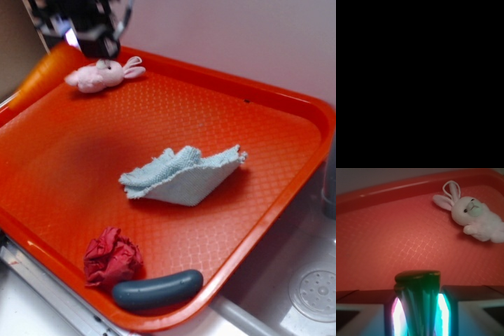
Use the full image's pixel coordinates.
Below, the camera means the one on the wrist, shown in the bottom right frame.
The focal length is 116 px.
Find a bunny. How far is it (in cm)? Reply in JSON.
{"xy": [481, 220], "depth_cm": 14.3}
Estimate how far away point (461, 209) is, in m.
0.150
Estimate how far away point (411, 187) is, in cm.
16.4
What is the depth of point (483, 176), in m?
0.168
